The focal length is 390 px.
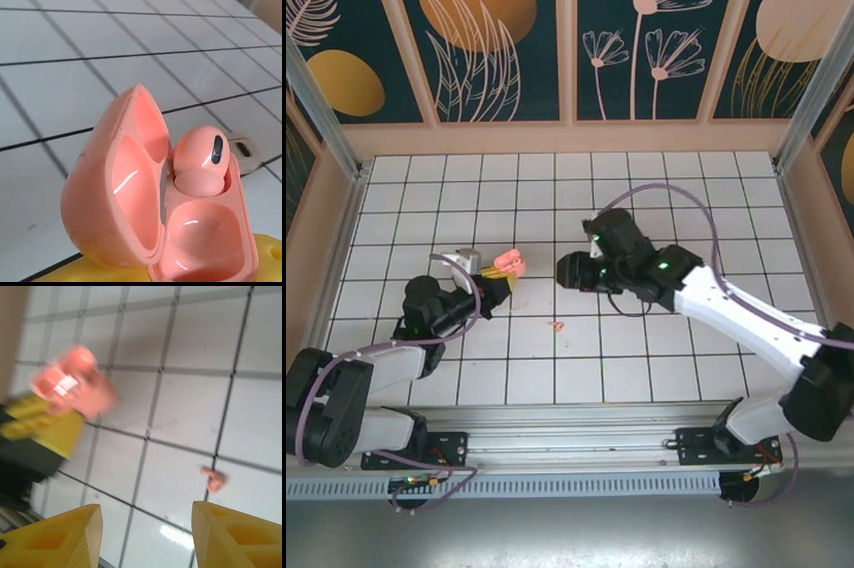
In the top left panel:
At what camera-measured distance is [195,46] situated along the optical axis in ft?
1.828

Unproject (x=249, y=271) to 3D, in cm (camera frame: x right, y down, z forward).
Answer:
(2.0, 2.4, 7.0)

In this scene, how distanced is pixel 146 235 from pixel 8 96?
11.70 inches

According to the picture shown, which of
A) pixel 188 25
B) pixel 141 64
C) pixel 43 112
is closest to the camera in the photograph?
pixel 43 112

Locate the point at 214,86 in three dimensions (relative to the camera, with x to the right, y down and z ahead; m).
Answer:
(0.095, -0.071, 0.490)

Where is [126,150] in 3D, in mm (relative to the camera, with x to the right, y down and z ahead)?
(-3, 2, 84)

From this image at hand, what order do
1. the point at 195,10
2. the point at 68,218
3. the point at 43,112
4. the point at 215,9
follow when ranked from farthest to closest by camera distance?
the point at 215,9 → the point at 195,10 → the point at 43,112 → the point at 68,218

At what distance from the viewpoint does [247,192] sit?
35.8 cm

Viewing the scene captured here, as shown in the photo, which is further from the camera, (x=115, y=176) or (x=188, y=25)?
(x=188, y=25)

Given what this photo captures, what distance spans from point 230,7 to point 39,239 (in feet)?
2.164

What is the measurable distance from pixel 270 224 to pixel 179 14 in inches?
16.27

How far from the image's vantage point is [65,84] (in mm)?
384

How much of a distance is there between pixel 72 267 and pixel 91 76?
34.7 centimetres

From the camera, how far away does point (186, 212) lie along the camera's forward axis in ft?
0.283

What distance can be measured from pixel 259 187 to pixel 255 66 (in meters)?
0.280

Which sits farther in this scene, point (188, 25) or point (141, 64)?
point (188, 25)

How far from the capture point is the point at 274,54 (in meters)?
0.661

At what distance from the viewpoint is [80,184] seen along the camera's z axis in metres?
0.070

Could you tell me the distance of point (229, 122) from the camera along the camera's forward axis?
0.437 metres

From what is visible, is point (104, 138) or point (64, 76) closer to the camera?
point (104, 138)

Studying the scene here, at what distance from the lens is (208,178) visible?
92 mm

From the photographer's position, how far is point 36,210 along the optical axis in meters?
0.271

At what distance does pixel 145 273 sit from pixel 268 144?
1.275 ft
